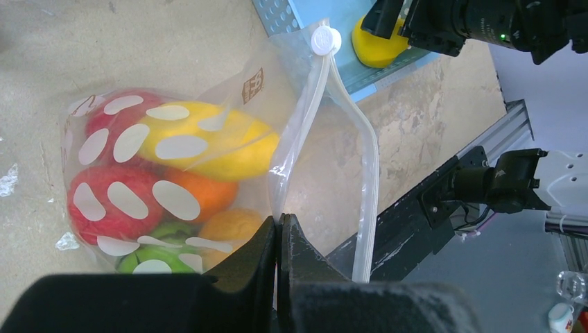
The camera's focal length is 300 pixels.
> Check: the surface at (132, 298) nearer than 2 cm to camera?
no
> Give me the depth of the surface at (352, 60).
approx. 43.8 cm
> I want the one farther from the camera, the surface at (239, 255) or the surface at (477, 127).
the surface at (477, 127)
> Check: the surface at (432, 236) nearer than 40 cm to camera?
no
